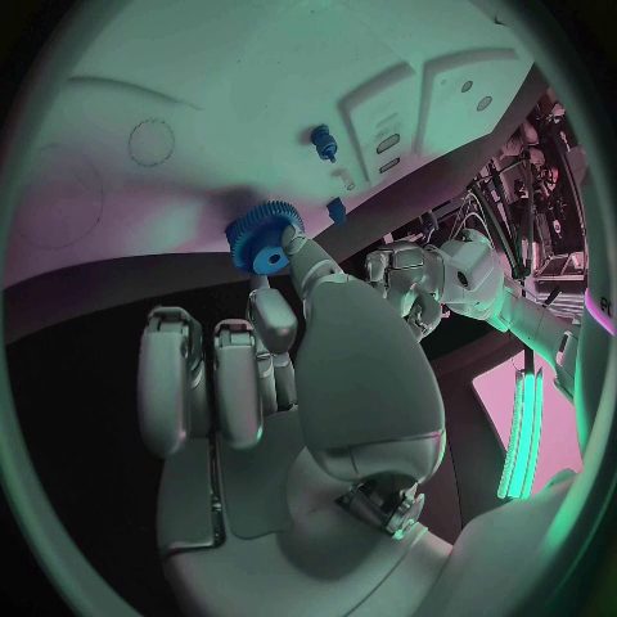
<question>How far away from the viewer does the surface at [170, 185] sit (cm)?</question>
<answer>About 7.4 cm from the camera.</answer>
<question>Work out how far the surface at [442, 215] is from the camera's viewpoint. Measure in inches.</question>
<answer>Roughly 37.0 in.</answer>
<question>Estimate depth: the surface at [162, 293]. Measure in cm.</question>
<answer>Close to 18.8 cm.</answer>
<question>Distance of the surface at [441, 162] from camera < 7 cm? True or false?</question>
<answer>False.</answer>
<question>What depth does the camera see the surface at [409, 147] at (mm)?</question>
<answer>Estimated at 125 mm.</answer>
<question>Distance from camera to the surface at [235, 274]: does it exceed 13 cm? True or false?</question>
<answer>True.</answer>
